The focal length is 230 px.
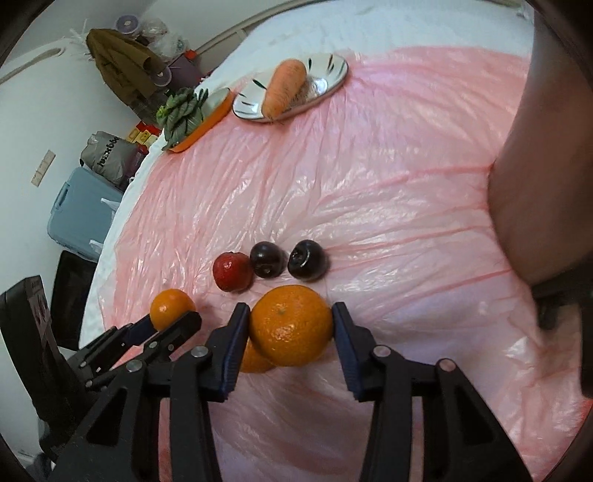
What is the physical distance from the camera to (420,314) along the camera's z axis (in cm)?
11.8

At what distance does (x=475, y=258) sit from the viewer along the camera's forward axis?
11.6 centimetres

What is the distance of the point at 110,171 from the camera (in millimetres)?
1038

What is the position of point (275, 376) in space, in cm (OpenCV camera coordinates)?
(-1.1, 9.1, 14.5)

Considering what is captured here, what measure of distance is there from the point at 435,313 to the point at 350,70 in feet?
1.045

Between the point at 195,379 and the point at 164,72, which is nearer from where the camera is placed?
the point at 195,379

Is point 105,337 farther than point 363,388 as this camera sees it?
Yes

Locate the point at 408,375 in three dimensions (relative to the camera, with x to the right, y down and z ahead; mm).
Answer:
(40, 42, 60)

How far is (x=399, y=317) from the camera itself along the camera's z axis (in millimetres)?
123

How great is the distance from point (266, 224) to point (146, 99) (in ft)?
5.825

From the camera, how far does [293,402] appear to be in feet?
0.418

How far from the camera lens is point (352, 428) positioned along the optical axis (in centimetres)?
10.2

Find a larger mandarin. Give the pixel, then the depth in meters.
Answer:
(291,324), 0.099 meters

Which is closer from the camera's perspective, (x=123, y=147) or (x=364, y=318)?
(x=364, y=318)

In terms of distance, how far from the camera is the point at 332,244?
0.161 metres

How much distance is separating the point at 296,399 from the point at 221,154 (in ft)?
0.911

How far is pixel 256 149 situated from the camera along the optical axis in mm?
246

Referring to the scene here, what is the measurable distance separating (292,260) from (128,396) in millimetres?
129

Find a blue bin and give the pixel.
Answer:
(77, 211)
